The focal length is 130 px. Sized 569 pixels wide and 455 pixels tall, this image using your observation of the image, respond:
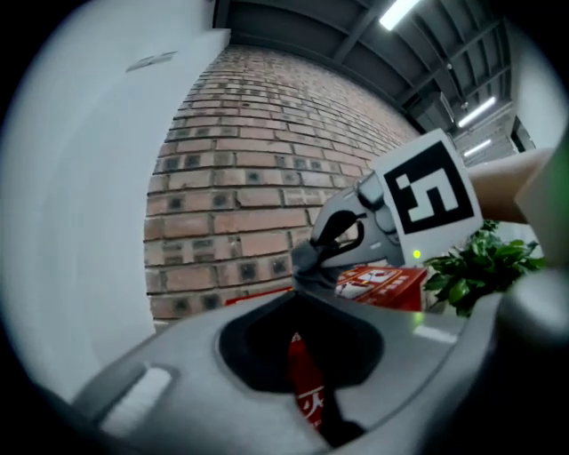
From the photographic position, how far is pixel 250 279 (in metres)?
0.284

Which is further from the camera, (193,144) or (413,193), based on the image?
(193,144)

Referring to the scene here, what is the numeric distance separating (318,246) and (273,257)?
162 millimetres

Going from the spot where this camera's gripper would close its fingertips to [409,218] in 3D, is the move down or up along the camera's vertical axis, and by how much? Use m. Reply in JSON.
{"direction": "up", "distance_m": 0.059}

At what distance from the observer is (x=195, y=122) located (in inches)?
12.88

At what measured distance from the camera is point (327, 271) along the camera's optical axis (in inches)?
6.87

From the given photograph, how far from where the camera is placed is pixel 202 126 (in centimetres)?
33.2

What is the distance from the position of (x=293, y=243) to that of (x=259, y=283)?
12.8 centimetres

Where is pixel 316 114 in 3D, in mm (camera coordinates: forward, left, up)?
(531, -125, 534)

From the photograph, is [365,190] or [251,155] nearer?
[365,190]

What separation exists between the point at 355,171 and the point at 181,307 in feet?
2.302

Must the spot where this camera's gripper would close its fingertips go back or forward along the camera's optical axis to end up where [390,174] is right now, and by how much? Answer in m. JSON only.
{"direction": "back", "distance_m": 0.023}

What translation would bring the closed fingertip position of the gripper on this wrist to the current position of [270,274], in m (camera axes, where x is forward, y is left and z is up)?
(0.192, 0.053, -0.061)

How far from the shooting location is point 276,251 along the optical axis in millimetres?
320

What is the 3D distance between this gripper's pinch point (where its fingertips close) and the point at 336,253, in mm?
83

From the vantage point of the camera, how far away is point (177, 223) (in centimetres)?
25.7

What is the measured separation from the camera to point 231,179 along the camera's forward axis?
0.325 m

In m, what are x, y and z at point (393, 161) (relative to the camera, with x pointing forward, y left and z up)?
(0.083, -0.080, 0.050)

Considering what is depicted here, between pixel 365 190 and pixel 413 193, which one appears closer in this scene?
pixel 413 193

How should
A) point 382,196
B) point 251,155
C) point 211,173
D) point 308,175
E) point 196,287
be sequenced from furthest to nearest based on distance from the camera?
point 308,175 → point 251,155 → point 211,173 → point 196,287 → point 382,196

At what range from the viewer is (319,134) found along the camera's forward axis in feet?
1.602

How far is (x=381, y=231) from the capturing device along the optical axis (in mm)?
122

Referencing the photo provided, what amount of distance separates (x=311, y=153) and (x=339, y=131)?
26.9cm

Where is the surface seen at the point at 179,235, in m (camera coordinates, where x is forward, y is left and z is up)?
(0.253, 0.250, -0.024)

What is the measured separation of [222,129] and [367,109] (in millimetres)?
1212

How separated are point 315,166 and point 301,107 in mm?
373

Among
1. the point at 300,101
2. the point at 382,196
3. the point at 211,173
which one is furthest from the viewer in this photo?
the point at 300,101
